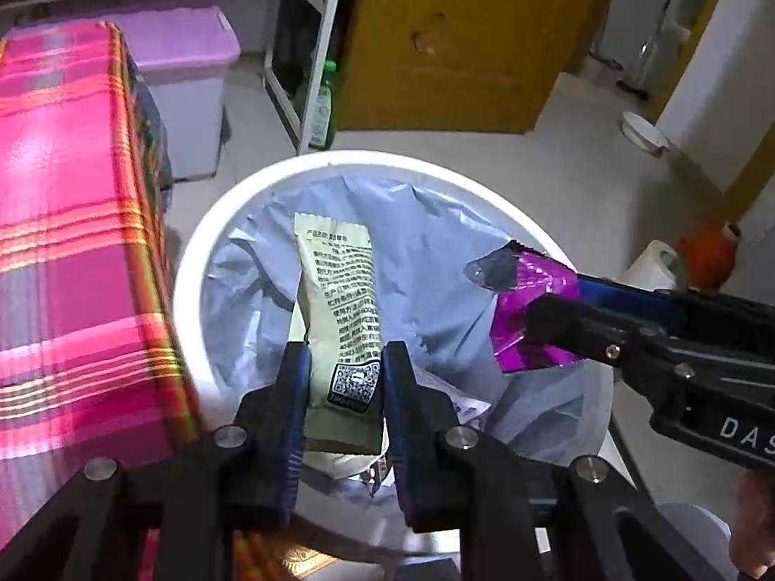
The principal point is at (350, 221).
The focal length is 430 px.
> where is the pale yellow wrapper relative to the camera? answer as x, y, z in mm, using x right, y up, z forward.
(-4, -14, 134)
